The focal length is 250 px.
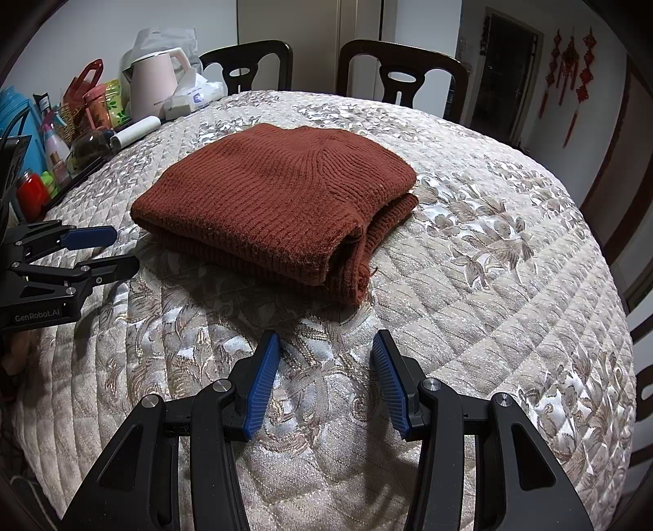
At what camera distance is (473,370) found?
11.6 centimetres

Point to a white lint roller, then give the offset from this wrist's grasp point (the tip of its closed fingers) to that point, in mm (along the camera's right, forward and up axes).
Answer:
(135, 130), offset (-411, 231, 347)

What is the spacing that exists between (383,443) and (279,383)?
0.058 m

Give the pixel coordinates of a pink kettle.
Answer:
(152, 82)

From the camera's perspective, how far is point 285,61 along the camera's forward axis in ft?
1.914

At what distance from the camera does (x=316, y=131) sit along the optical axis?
9.49 inches

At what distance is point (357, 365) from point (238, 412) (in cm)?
6.7

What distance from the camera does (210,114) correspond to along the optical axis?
1.366 ft

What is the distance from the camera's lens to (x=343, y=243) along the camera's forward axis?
4.97 inches

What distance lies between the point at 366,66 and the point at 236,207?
1141 mm

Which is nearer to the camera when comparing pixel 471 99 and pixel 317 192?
pixel 317 192

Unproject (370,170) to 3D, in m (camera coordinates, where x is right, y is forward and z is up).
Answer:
(0.033, 0.164, 0.073)

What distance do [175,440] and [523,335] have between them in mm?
198

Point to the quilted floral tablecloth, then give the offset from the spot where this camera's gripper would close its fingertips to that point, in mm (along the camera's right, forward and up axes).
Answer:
(489, 286), offset (118, 23, 28)

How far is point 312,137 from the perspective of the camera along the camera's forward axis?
222mm

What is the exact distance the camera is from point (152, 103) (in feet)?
1.350

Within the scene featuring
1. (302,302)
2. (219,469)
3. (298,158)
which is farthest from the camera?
(298,158)

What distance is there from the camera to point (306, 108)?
1.321ft

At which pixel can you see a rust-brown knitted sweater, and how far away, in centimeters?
(277,204), 13.4 centimeters

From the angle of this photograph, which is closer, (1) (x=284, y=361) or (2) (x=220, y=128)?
(1) (x=284, y=361)

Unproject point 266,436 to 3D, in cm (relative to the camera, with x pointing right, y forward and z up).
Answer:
(-2.7, 9.6, -7.5)
